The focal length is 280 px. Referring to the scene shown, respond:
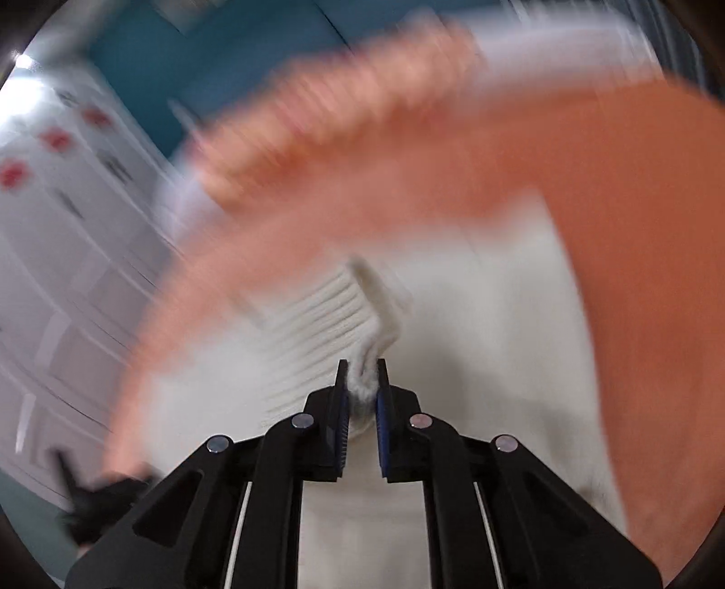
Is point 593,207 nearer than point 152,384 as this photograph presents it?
Yes

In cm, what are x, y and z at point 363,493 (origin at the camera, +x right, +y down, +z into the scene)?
(0.1, 11.5, 13.2)

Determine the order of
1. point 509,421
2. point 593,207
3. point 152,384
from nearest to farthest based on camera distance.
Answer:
point 509,421
point 593,207
point 152,384

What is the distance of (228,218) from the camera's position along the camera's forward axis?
0.70 metres

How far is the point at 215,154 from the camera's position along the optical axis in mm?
573

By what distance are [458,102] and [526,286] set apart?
445mm

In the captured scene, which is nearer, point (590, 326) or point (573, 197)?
point (590, 326)

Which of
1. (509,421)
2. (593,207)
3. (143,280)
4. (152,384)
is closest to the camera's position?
(509,421)

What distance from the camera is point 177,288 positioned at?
62.9 cm

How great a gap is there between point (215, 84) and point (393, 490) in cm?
170.1

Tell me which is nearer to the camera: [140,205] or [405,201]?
[405,201]

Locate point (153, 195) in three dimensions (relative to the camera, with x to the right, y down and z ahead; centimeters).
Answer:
(-126.0, -59.8, 126.4)

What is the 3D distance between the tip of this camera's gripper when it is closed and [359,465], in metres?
0.07

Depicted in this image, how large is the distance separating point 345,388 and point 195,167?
770 mm

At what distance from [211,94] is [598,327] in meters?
1.72

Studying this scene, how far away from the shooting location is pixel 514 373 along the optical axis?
133 mm

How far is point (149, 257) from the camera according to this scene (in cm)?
117.2

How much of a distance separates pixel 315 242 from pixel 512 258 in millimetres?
258

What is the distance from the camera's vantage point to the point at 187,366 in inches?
13.36

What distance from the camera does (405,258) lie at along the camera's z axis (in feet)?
0.79

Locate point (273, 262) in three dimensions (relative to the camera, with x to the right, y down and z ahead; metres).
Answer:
(-0.130, -0.048, 0.398)

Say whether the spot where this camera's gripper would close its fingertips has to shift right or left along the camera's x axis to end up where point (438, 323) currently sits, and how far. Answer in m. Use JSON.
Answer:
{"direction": "right", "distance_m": 0.050}

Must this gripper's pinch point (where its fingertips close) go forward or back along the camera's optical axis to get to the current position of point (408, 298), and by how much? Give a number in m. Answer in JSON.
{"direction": "forward", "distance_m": 0.079}

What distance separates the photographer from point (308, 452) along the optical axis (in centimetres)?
7.0

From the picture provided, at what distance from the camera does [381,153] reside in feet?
1.54

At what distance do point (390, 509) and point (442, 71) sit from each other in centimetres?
59.3

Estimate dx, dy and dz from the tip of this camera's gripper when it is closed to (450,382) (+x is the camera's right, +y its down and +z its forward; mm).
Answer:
(50, 15, 22)
